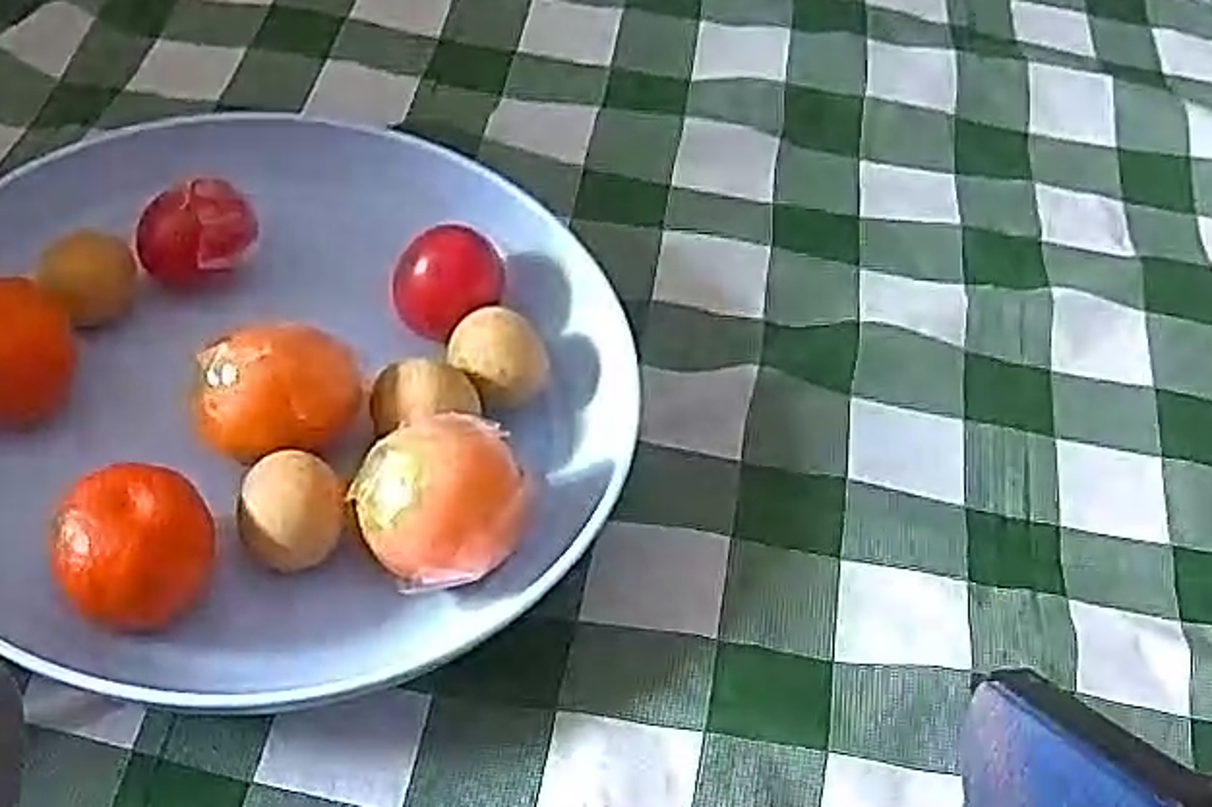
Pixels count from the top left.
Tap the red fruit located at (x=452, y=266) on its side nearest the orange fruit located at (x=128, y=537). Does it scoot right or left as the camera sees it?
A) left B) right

B

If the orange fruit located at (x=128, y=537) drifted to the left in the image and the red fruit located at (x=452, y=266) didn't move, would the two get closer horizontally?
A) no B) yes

A

